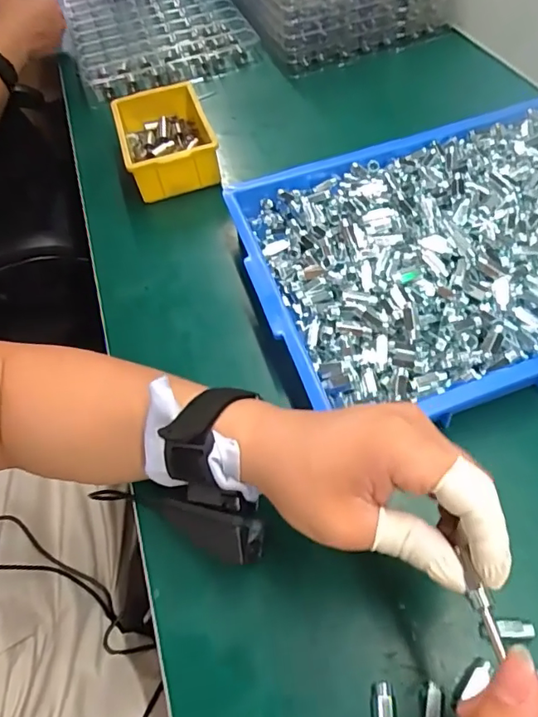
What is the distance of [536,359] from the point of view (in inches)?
13.91

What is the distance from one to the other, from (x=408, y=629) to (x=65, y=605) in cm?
31.6

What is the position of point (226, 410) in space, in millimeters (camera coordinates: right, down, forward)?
(-24, 29, 306)

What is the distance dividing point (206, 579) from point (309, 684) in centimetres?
8.5

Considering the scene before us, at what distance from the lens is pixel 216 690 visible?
317mm

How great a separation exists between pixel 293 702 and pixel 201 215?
1.487 ft

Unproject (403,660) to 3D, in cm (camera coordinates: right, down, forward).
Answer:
(7.8, 17.3, 31.2)

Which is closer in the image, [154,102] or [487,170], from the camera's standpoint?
[487,170]

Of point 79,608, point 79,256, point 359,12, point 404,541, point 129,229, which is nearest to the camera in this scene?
point 404,541

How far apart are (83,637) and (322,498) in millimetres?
339

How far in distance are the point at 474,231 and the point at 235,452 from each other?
0.259 meters

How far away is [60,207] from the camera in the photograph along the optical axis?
892 millimetres

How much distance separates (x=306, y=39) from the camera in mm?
651

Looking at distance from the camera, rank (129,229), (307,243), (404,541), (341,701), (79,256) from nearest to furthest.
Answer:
(404,541)
(341,701)
(307,243)
(129,229)
(79,256)

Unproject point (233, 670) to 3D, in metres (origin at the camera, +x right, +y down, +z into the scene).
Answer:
(-0.020, 0.182, 0.322)

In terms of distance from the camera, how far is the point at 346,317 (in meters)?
0.387

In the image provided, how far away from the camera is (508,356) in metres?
0.355

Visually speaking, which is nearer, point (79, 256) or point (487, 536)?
point (487, 536)

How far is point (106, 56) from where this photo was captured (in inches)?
28.78

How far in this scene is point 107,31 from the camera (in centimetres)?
76.7

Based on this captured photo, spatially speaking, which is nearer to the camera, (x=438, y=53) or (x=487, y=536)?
(x=487, y=536)

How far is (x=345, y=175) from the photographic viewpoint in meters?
0.499

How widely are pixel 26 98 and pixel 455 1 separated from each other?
85.4cm
